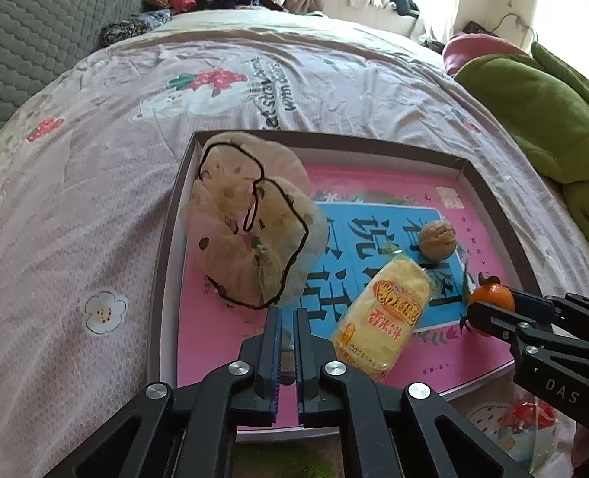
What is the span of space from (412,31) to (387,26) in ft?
0.843

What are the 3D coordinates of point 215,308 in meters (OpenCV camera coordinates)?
(-0.045, 0.040, 0.143)

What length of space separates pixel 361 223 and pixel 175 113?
9.20 inches

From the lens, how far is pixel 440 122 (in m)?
0.353

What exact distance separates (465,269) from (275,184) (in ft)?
0.556

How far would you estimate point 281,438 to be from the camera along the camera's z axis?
9.7 cm

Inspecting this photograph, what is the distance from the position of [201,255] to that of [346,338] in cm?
8.4

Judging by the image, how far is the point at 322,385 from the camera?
7.2 centimetres

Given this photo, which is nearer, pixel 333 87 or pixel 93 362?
pixel 93 362

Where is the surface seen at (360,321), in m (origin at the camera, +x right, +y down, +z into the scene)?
(0.033, 0.041, 0.124)

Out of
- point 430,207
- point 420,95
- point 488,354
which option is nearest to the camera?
point 488,354

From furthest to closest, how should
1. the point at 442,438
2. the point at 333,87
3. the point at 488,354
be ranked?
the point at 333,87 → the point at 488,354 → the point at 442,438

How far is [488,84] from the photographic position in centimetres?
41.3

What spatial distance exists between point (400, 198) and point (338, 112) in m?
0.152

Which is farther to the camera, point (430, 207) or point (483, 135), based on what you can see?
point (483, 135)

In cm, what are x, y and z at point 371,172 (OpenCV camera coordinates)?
(7.3, -6.3, 24.0)

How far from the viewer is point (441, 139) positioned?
32.3 centimetres

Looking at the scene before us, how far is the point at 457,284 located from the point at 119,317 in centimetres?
23.8

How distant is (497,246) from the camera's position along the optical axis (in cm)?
19.9

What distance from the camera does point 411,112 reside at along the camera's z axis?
0.349m

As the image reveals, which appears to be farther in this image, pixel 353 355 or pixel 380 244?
pixel 380 244

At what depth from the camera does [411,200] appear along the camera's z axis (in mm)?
227

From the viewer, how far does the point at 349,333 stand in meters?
0.121
